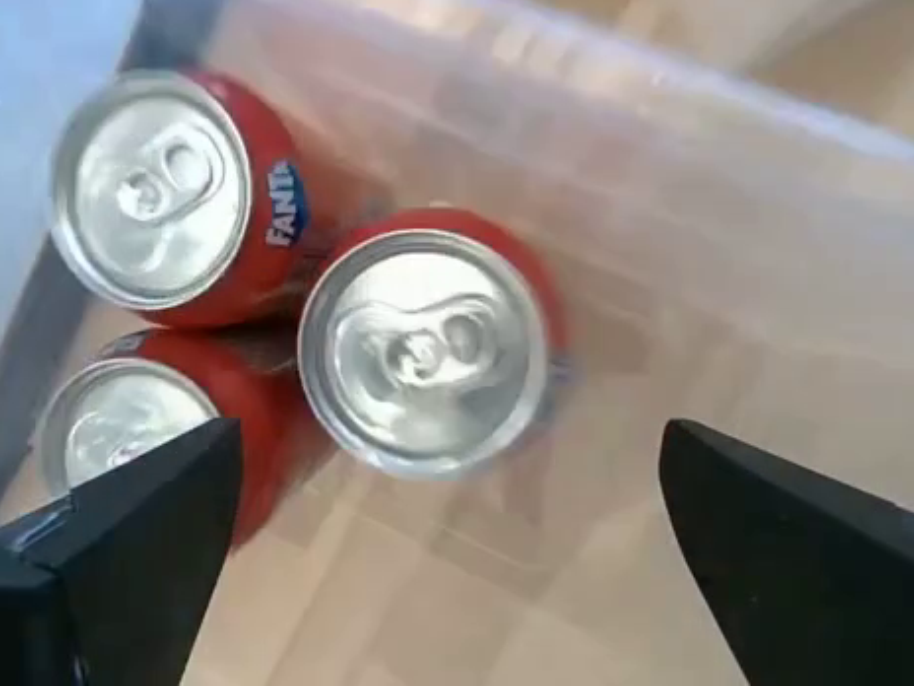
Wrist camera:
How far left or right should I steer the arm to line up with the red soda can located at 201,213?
5.0 centimeters to the left.
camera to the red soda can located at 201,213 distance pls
14.8 centimeters.
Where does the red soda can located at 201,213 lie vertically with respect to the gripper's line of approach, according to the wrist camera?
3.2 centimeters up.
